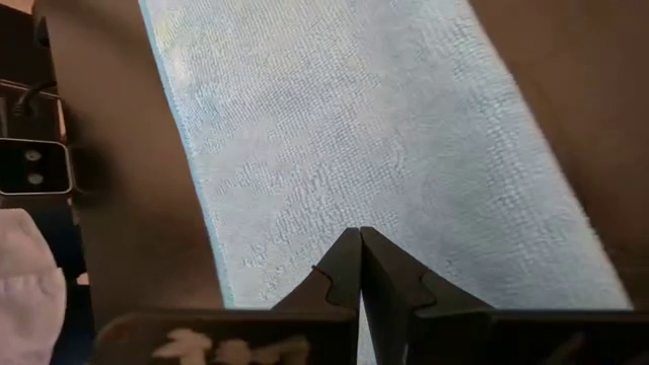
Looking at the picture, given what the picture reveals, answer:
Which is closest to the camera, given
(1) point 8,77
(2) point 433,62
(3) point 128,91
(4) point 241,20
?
(2) point 433,62

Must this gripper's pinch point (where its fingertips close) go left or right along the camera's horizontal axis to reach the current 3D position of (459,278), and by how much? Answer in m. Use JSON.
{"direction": "right", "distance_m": 0.037}

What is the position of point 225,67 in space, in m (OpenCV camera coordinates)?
(-0.053, -0.062, 0.173)

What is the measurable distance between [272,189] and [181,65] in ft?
0.327

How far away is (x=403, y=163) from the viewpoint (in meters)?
0.128

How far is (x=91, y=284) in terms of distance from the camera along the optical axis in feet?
0.814

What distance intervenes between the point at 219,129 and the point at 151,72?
0.252ft

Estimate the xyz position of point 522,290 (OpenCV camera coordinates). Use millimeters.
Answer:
(64, 35, 106)

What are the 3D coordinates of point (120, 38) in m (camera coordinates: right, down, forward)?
(-0.144, -0.103, 0.228)

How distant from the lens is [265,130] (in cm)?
15.9

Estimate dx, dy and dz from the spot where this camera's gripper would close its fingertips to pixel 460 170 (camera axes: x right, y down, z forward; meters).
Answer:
(0.038, -0.023, 0.008)

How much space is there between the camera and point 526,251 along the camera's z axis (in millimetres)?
106

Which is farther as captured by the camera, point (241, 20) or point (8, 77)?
point (8, 77)

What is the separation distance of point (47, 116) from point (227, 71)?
0.202 m

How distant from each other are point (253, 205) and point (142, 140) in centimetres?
10.6

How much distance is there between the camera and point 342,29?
0.139 metres

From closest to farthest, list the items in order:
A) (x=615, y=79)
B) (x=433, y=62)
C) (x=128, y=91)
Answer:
1. (x=615, y=79)
2. (x=433, y=62)
3. (x=128, y=91)

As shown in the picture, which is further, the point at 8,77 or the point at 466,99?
the point at 8,77

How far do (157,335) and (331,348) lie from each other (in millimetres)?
19

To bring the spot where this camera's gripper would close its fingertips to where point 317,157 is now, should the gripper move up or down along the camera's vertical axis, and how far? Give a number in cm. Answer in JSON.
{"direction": "up", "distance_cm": 3.0}

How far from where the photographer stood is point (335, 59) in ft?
0.462

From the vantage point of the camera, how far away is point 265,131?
159 millimetres

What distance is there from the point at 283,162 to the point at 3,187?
0.213 meters

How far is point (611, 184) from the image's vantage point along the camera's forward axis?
9.5 centimetres

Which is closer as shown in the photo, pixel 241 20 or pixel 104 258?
pixel 241 20

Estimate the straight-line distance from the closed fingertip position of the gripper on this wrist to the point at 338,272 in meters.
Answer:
0.039

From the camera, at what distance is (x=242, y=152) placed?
0.167 m
